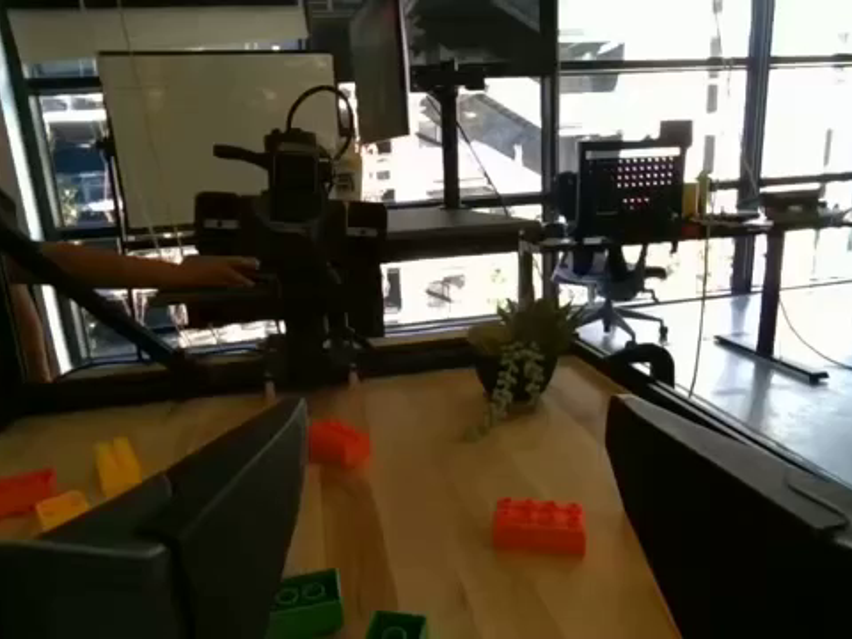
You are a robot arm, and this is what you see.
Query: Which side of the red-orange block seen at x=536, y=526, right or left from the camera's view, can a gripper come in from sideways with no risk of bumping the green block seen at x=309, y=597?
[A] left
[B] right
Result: B
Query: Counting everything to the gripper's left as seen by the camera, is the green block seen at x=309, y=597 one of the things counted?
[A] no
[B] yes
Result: B
